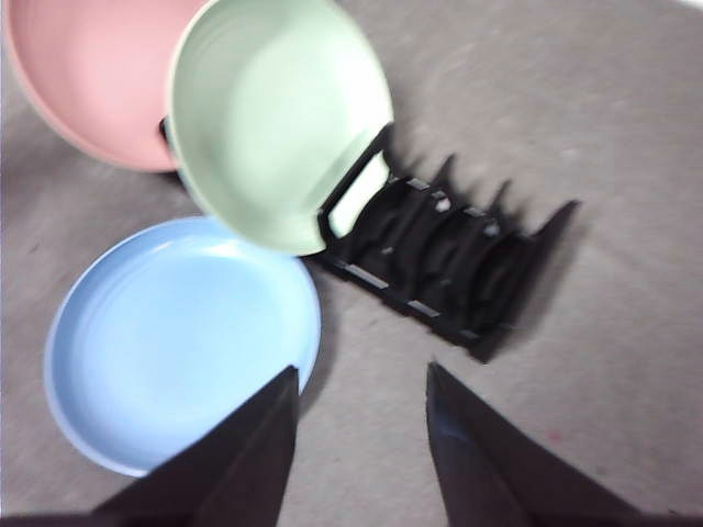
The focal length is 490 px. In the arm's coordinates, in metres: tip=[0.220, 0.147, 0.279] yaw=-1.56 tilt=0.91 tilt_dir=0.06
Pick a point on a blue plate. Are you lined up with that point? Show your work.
Blue plate: at (187, 317)
Spot straight below the gripper: (378, 496)
Gap right in the image ≈ -0.151 m
Gap up in the image ≈ 0.127 m
Image right, in the arm's axes = (cos(yaw), sin(yaw)) = (cos(-1.56), sin(-1.56)) = (0.011, -1.000)
Image up, in the arm's axes = (-sin(yaw), cos(yaw)) = (1.000, 0.011)
Move = gap right × image right + gap up × image up = -0.151 × (0.011, -1.000) + 0.127 × (1.000, 0.011) = (0.125, 0.152) m
New position = tip + move = (0.220, 0.147) + (0.125, 0.152) = (0.345, 0.299) m
Length of the move = √(0.125² + 0.152²) = 0.197 m
Lined up (within 0.02 m)? 0.197 ≥ 0.02, so no
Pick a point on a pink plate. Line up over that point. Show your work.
Pink plate: at (91, 59)
Spot straight below the gripper: (378, 496)
Gap right in the image ≈ -0.235 m
Gap up in the image ≈ 0.320 m
Image right, in the arm's axes = (cos(yaw), sin(yaw)) = (cos(-1.56), sin(-1.56)) = (0.011, -1.000)
Image up, in the arm's axes = (-sin(yaw), cos(yaw)) = (1.000, 0.011)
Move = gap right × image right + gap up × image up = -0.235 × (0.011, -1.000) + 0.320 × (1.000, 0.011) = (0.317, 0.239) m
New position = tip + move = (0.220, 0.147) + (0.317, 0.239) = (0.537, 0.386) m
Length of the move = √(0.317² + 0.239²) = 0.397 m
Lined up before moving (within 0.02 m)? 0.397 ≥ 0.02, so no
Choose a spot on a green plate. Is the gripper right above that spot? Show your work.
Green plate: at (279, 96)
Spot straight below the gripper: (378, 496)
Gap right in the image ≈ -0.076 m
Gap up in the image ≈ 0.286 m
Image right, in the arm's axes = (cos(yaw), sin(yaw)) = (cos(-1.56), sin(-1.56)) = (0.011, -1.000)
Image up, in the arm's axes = (-sin(yaw), cos(yaw)) = (1.000, 0.011)
Move = gap right × image right + gap up × image up = -0.076 × (0.011, -1.000) + 0.286 × (1.000, 0.011) = (0.285, 0.079) m
New position = tip + move = (0.220, 0.147) + (0.285, 0.079) = (0.505, 0.226) m
Length of the move = √(0.285² + 0.079²) = 0.296 m
Lined up (within 0.02 m)? 0.296 ≥ 0.02, so no
